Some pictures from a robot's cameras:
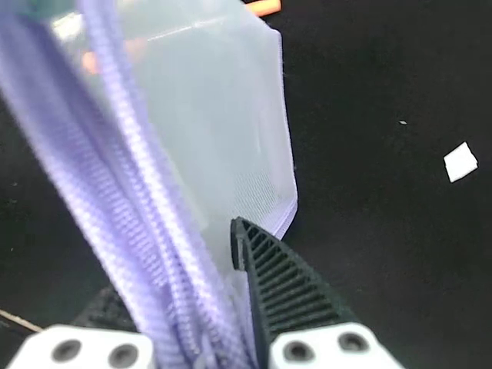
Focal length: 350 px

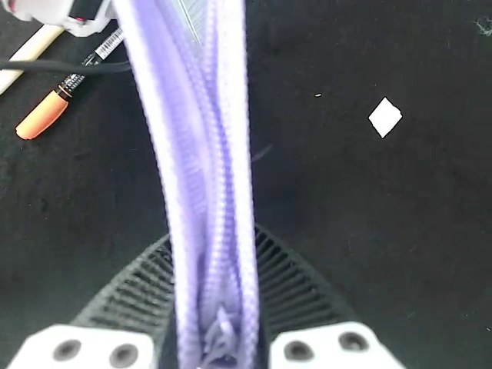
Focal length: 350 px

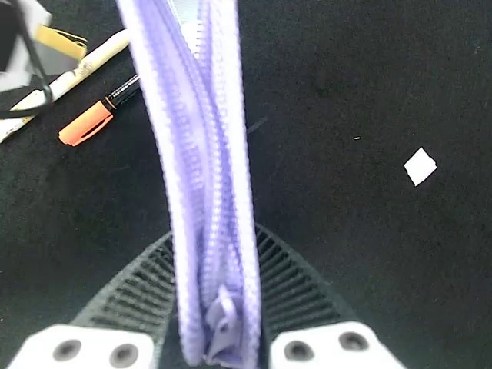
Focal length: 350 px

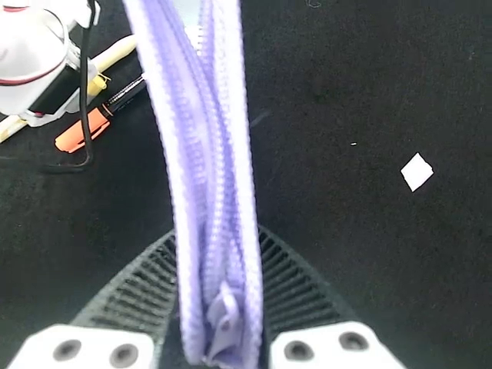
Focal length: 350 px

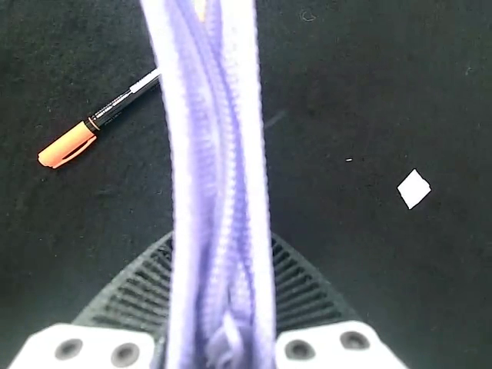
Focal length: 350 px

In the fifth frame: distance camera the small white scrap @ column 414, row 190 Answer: 26.5 cm.
